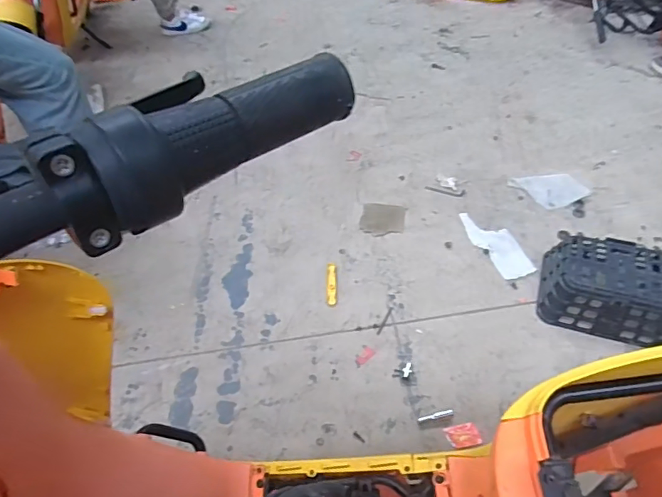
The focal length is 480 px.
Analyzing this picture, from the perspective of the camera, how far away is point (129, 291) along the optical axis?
52.56 inches

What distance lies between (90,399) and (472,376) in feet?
2.604

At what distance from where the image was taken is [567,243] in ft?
4.071

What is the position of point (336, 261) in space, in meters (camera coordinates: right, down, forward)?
(0.015, 0.039, 1.371)

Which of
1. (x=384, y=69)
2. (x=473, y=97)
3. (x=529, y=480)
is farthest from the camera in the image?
(x=384, y=69)

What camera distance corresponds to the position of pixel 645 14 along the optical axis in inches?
92.56

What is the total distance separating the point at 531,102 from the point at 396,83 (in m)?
0.555

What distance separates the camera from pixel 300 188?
5.310ft

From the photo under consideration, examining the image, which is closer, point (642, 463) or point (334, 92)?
point (334, 92)

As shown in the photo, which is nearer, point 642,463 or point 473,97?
point 642,463

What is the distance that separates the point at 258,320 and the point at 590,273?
822 millimetres

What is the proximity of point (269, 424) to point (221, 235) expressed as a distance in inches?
25.27

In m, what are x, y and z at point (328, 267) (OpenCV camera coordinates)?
(-0.007, 0.054, 1.349)

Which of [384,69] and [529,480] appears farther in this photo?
[384,69]

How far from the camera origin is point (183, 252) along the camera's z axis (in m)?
1.404

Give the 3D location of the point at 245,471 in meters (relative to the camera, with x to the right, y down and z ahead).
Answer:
(-0.143, 0.372, 0.779)

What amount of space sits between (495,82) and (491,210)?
2.830 feet

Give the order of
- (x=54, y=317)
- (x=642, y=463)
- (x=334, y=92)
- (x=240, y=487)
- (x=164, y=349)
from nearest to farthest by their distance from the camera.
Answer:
1. (x=334, y=92)
2. (x=54, y=317)
3. (x=642, y=463)
4. (x=240, y=487)
5. (x=164, y=349)

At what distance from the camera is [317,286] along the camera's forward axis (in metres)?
1.294

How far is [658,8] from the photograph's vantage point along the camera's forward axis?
7.624 ft

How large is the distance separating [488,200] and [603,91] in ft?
3.070

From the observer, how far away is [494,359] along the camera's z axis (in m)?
1.106

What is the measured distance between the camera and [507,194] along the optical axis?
1.557 metres
